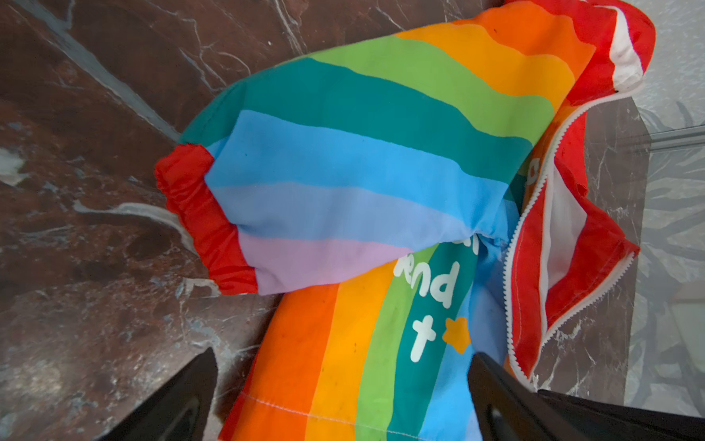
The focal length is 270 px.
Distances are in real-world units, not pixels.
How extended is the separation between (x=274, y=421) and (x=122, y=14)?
7.74 inches

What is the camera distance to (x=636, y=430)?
0.483ft

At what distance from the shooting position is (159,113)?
0.127 metres

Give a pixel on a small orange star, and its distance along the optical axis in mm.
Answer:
[456, 338], 199 mm

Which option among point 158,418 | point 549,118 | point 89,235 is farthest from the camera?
point 549,118

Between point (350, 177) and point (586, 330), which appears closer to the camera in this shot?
point (350, 177)

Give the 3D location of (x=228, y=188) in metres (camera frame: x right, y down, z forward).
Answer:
(-0.060, -0.015, 0.126)

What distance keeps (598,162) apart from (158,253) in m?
0.600

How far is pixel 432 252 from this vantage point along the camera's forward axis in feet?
0.704

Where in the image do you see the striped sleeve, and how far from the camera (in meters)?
(354, 164), 0.171 meters

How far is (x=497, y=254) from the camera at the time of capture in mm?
214

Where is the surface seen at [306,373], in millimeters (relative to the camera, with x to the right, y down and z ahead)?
(-26, 79, 150)

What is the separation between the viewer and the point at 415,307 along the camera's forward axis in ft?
0.668

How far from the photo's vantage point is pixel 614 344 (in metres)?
0.513

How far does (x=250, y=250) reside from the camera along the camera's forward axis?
13.3cm

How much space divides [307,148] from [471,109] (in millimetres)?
133

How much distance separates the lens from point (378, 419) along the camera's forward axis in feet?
0.588

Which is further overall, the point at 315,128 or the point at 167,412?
the point at 315,128

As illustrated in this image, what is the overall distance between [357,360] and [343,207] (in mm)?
93
